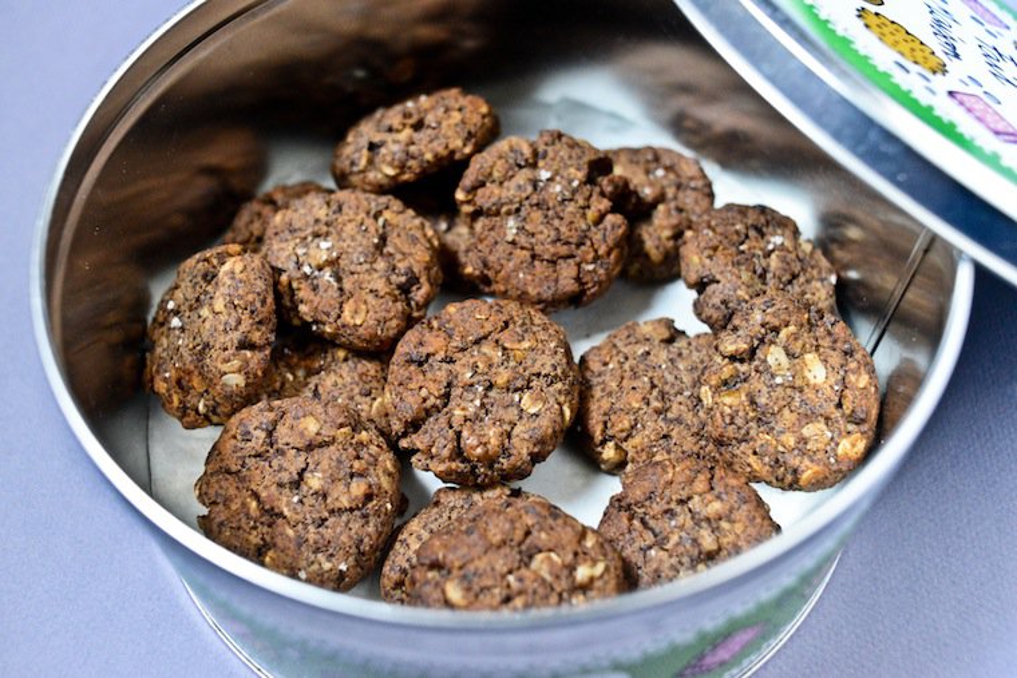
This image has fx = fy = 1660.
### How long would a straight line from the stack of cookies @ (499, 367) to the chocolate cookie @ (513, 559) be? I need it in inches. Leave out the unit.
2.6

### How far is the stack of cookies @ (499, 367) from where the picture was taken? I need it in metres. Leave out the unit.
0.428

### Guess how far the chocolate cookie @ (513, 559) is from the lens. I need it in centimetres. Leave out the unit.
37.7

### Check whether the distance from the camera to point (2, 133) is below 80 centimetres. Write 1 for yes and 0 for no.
1

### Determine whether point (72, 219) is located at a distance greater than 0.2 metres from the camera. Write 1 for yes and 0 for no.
1

